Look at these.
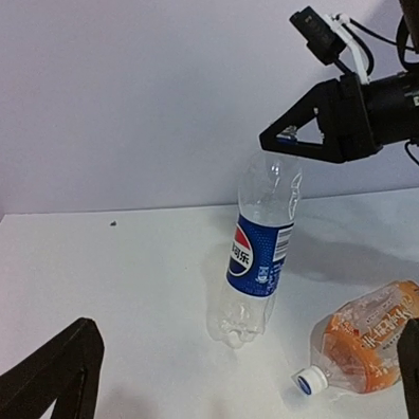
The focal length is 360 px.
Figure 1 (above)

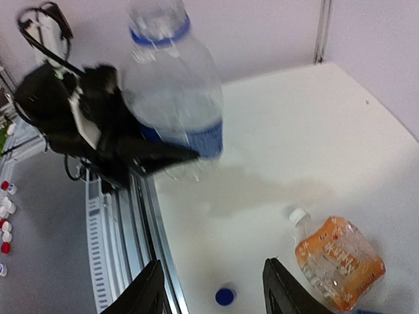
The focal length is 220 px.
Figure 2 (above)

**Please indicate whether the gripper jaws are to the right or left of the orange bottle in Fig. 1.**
left

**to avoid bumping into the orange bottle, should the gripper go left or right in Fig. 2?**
left

